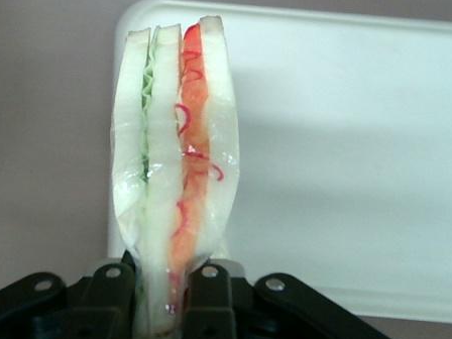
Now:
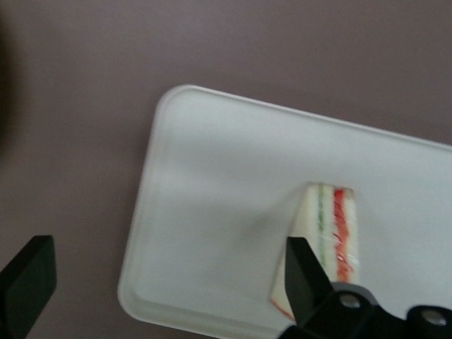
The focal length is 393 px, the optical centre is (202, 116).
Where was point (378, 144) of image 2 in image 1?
[401, 41]
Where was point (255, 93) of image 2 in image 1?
[238, 0]
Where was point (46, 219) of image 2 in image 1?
[15, 193]
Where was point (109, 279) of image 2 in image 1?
[100, 253]
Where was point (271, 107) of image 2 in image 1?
[261, 14]
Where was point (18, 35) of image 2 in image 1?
out of view
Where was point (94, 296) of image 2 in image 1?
hidden
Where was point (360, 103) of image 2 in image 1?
out of view
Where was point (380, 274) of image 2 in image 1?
[423, 202]
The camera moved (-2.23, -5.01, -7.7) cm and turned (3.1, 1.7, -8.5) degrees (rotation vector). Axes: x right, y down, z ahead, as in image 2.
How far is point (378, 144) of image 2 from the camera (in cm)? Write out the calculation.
Match in image 1: (401, 41)
Lens distortion: small
Corrected for the turn = (401, 41) rotated by (-3.1, -1.7, 8.5) degrees = (392, 92)
Disparity in y = 92 - 144 = -52 px
Pixels from centre = 92 - 116 = -24 px
Depth = (focal length * move down - pixels from centre * move ahead) / disparity = (393 * (-5.01) - (-24) * (-7.7)) / (-52) = (-1968.93 - 184.8) / (-52) = -2153.73 / (-52) = 41.4 cm
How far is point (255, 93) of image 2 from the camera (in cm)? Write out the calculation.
Match in image 1: (238, 0)
Lens distortion: small
Corrected for the turn = (238, 0) rotated by (-3.1, -1.7, 8.5) degrees = (241, 29)
Disparity in y = 29 - 93 = -64 px
Pixels from centre = 29 - 116 = -87 px
Depth = (focal length * move down - pixels from centre * move ahead) / disparity = (393 * (-5.01) - (-87) * (-7.7)) / (-64) = (-1968.93 - 669.9) / (-64) = -2638.83 / (-64) = 41.2 cm
